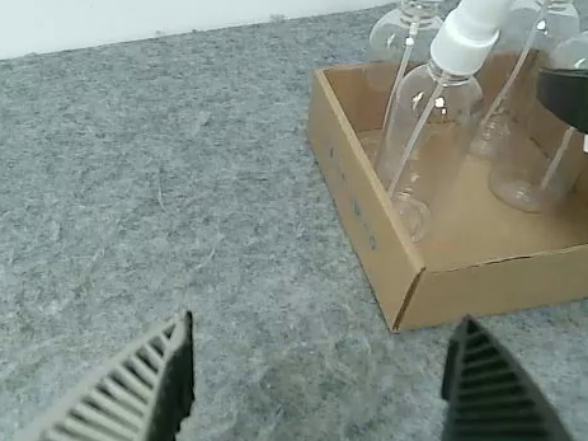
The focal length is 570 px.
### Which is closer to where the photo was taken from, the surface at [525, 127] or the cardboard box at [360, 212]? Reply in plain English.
The cardboard box at [360, 212] is nearer.

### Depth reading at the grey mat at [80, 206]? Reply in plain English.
Somewhere near 34.2 cm.

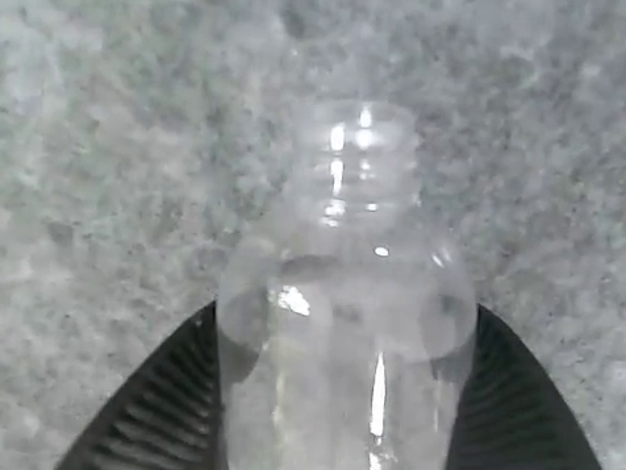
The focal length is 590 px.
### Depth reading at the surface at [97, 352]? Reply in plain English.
Somewhere near 12.7 cm.

